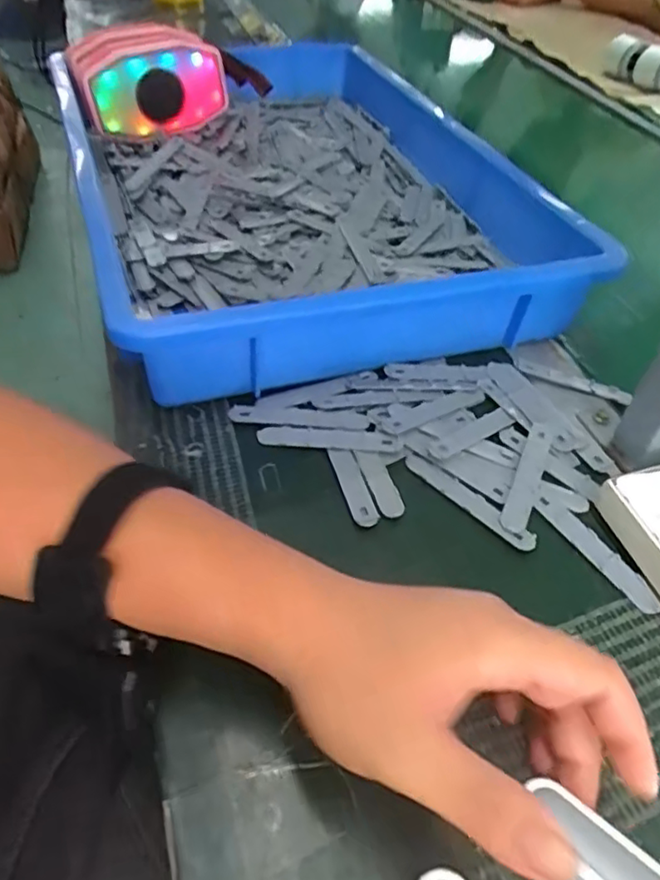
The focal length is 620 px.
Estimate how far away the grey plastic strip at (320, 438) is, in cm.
41.2
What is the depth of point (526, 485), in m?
0.39
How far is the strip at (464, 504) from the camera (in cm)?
38.6
